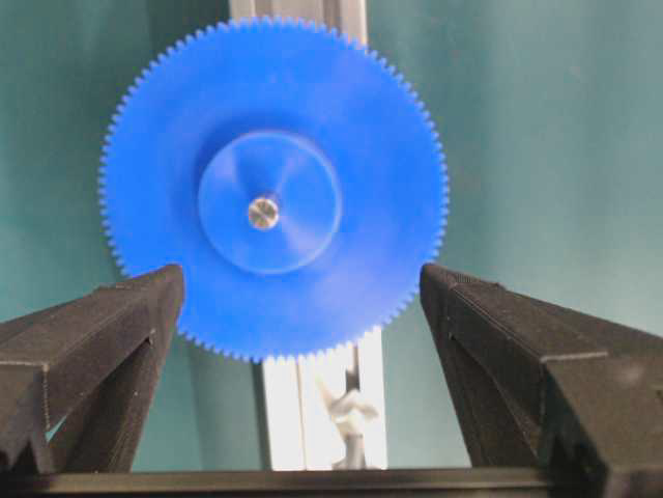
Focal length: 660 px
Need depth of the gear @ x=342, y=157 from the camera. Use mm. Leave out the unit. 283
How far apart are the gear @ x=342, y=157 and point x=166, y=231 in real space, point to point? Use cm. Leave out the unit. 8
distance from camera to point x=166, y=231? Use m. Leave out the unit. 0.29
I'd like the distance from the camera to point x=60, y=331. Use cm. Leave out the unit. 11
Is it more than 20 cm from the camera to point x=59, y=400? no
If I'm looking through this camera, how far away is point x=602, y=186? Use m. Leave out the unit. 0.33
